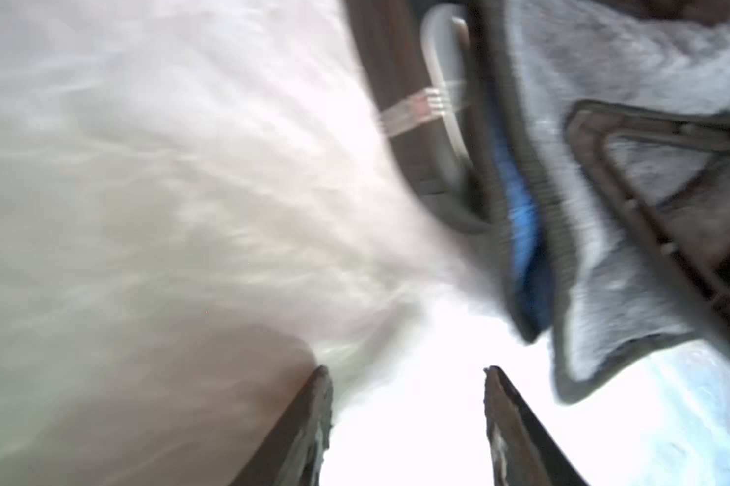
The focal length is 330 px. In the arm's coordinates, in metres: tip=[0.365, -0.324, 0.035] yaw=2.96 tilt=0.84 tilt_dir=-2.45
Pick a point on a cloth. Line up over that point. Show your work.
Cloth: pixel (637, 76)
Spot straight below the gripper: (379, 365)
Error right in the image ≈ 0.045 m
Error up in the image ≈ 0.081 m
Image right, in the arm's axes = (cos(yaw), sin(yaw)) = (cos(2.96), sin(2.96)) = (-0.984, 0.181)
Image up, in the arm's axes = (-sin(yaw), cos(yaw)) = (-0.181, -0.984)
Move = error right × image right + error up × image up = 0.045 × (-0.984, 0.181) + 0.081 × (-0.181, -0.984) = (-0.059, -0.072) m
New position = tip + move = (0.365, -0.324) + (-0.059, -0.072) = (0.306, -0.396) m
Length of the move = √((-0.059)² + (-0.072)²) = 0.093 m
Already lined up (within 0.02 m)? 0.093 ≥ 0.02, so no
